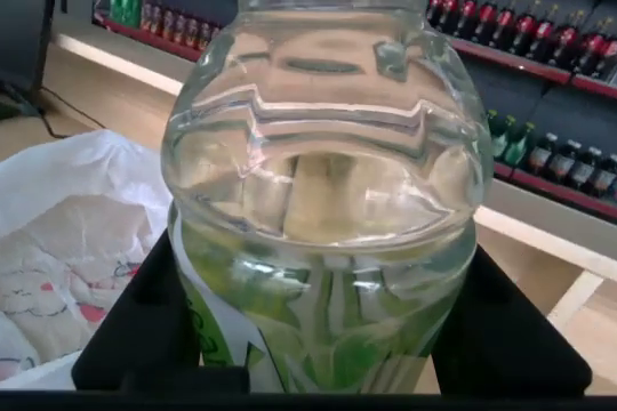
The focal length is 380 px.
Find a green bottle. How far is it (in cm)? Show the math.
Location: (515, 153)
Edge pixels: (509, 165), (529, 122)
Span in pixels = √((529 − 509)² + (165 − 122)²) = 47 px
True span ≈ 18.7 cm
Distance from the camera = focal length × true span / span in pixels = 380 × 18.7 / 47 = 151.2 cm
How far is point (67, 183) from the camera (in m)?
0.412
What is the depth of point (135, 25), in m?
1.711
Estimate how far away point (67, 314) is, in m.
0.331
